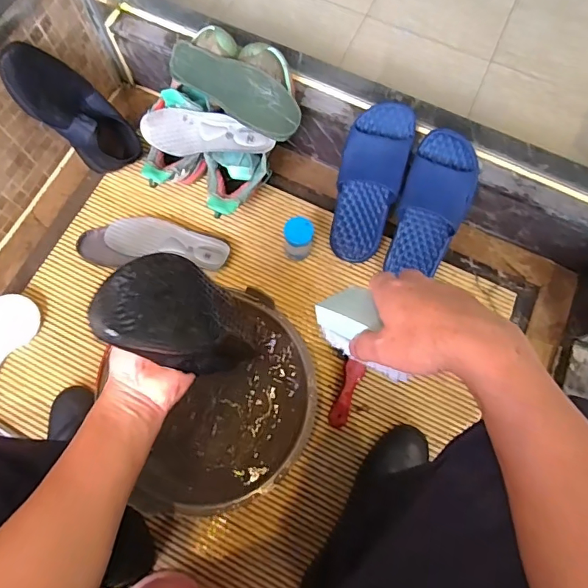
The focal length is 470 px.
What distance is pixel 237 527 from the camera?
0.750 m

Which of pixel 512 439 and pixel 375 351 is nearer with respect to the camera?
pixel 512 439

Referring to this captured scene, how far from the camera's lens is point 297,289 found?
853 mm

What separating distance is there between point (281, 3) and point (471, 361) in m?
1.021

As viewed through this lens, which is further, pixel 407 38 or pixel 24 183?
pixel 407 38

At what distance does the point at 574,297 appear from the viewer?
860mm

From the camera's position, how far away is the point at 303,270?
85.7 cm

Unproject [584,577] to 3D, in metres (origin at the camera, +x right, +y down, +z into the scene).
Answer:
(0.159, 0.153, 0.276)

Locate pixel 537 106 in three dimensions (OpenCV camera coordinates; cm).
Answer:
(52.8, -41.0, 99.9)

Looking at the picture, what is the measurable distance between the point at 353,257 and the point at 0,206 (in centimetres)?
64.3

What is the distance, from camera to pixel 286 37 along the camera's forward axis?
99.9 centimetres

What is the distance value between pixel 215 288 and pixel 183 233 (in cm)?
35.6

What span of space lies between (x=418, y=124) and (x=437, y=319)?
0.542 meters

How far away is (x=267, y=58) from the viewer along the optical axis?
28.37 inches

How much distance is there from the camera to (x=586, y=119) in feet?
3.210

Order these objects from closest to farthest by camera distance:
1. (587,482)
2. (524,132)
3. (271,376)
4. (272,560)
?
(587,482) → (271,376) → (272,560) → (524,132)

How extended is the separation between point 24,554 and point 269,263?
0.587 m

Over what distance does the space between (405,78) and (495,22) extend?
0.941 ft

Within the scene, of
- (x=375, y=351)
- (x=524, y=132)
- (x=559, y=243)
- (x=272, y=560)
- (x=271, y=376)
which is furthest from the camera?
(x=524, y=132)

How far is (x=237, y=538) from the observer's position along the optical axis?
0.747 metres

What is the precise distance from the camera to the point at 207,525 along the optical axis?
2.450 feet

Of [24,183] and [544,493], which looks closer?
[544,493]

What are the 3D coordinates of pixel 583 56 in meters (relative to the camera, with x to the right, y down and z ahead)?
(0.660, -0.543, 1.037)
